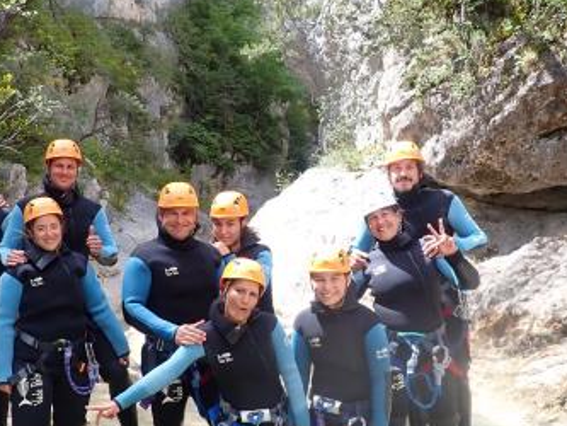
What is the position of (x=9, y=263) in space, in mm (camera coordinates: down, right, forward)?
(312, -1706, 5315)

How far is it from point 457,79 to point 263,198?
19.0 metres

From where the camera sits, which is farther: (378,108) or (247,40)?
(247,40)

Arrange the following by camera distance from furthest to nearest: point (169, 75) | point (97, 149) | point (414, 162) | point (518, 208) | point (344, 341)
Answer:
point (169, 75), point (97, 149), point (518, 208), point (414, 162), point (344, 341)

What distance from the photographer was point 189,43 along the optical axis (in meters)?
33.1

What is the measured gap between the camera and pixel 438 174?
47.0ft

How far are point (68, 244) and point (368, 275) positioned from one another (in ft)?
6.91

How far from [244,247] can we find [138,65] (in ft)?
81.6

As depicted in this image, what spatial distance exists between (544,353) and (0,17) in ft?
39.9

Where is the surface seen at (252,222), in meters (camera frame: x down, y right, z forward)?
(0.21, -0.68, 19.14)

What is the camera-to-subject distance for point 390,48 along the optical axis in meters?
15.7

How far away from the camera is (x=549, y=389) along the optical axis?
9383 mm

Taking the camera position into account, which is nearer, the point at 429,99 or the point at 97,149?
the point at 429,99

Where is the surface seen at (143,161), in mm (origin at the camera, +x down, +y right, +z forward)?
(-1646, -4419, 27456)

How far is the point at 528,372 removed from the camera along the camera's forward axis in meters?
10.0

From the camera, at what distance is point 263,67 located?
33.7 metres

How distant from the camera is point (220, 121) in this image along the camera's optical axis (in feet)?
106

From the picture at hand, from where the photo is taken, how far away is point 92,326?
5.76 m

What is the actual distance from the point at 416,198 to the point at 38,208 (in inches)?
109

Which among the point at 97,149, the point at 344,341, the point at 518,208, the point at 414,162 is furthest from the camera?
the point at 97,149

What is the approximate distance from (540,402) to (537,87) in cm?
529

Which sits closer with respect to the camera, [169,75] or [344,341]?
[344,341]

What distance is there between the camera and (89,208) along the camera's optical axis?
6183 mm
